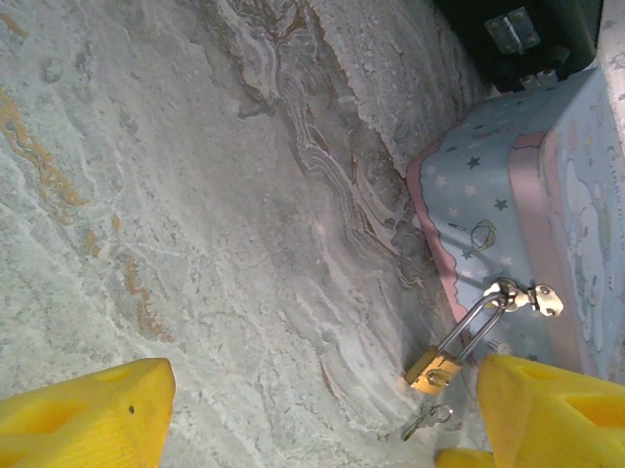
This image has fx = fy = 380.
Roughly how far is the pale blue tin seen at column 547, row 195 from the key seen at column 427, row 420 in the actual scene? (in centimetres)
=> 15.8
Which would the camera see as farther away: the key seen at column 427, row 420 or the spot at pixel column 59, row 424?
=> key seen at column 427, row 420
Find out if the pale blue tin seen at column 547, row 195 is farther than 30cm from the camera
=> No.
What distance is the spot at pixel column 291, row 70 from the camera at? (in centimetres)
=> 16.9
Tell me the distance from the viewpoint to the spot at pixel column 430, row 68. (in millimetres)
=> 241
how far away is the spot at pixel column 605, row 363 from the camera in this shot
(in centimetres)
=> 24.7
